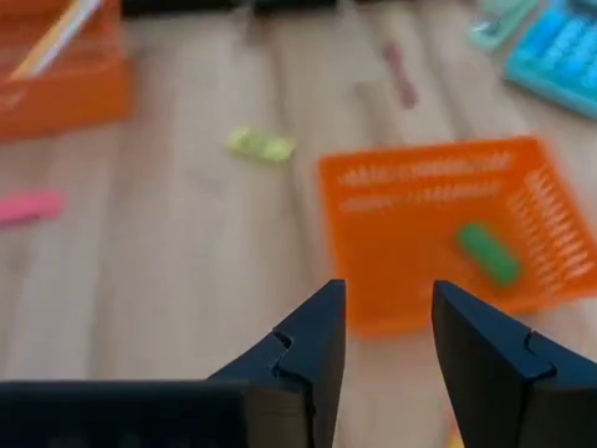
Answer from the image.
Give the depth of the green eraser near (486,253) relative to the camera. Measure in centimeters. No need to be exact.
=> Close to 27 centimeters.
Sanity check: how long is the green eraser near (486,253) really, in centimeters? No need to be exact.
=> That's around 5 centimeters.
